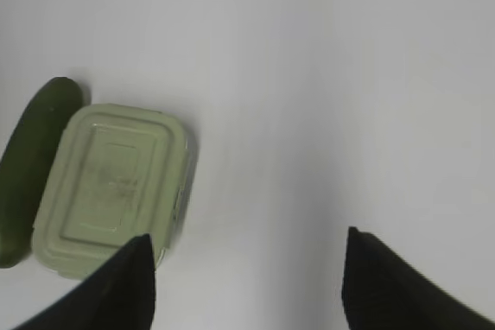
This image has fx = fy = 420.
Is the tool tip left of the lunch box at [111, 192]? no
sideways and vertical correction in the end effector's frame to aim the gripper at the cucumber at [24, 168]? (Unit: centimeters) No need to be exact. 19 cm left; 7 cm down
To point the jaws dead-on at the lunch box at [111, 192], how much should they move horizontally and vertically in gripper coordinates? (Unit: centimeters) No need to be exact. 11 cm left; 8 cm down
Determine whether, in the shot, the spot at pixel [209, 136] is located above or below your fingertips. above
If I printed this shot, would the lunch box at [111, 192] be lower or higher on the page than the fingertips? higher
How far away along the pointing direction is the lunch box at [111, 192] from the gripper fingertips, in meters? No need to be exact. 0.21 m
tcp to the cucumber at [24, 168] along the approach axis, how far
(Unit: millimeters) 234 mm
